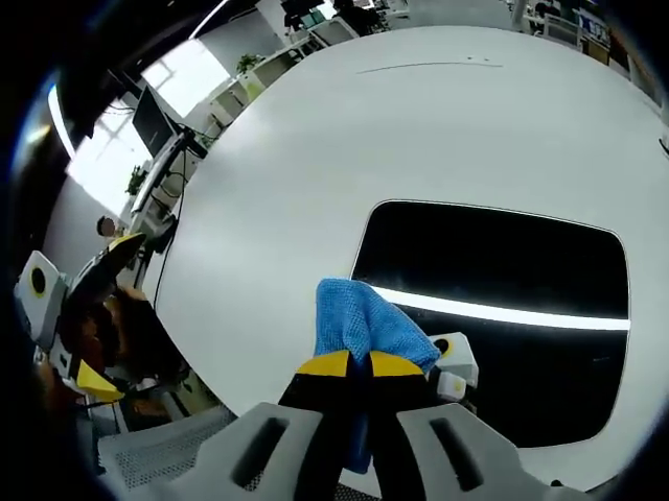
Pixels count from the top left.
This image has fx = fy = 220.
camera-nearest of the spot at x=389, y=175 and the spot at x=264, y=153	the spot at x=389, y=175
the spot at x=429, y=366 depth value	4 in
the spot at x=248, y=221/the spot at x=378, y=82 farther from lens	the spot at x=378, y=82
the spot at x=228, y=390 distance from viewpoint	6 in
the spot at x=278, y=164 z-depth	11 in
